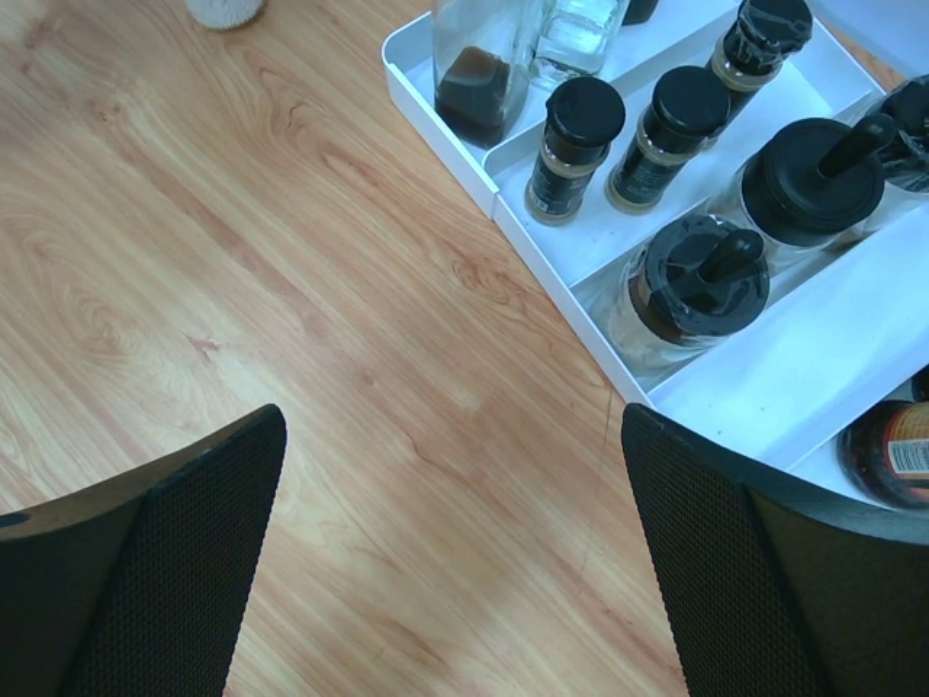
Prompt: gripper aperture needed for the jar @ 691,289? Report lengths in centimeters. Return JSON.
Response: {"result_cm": 5.6}

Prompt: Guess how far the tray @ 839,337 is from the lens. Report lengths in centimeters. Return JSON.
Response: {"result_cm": 37.5}

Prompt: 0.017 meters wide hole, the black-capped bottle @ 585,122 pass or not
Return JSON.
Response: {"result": false}

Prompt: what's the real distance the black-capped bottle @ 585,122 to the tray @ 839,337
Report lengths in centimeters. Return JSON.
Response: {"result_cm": 23.7}

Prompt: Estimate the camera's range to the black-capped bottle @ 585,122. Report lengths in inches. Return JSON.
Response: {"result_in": 11.4}

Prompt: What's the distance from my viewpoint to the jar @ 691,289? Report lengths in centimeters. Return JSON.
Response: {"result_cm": 26.5}

